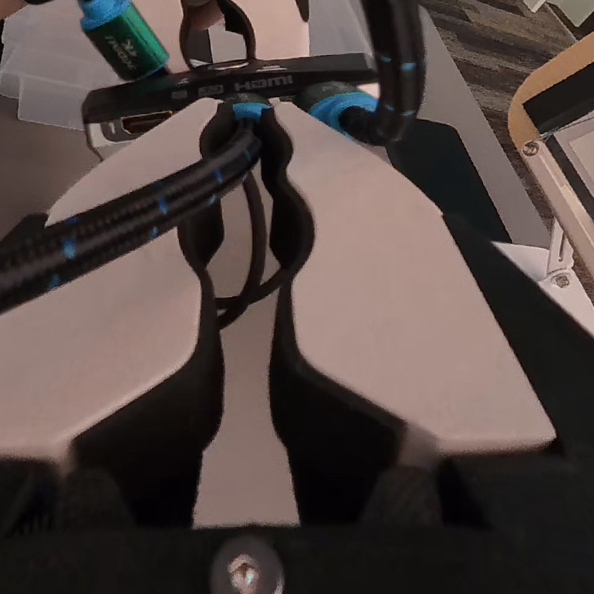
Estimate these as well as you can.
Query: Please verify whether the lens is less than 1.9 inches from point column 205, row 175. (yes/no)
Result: No
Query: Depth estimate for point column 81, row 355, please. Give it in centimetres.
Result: ~7.6 centimetres
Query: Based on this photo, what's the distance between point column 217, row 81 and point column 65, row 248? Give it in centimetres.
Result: ~13.2 centimetres
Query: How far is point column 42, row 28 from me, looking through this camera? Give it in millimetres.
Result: ~389 millimetres
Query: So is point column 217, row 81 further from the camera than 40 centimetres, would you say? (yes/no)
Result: No
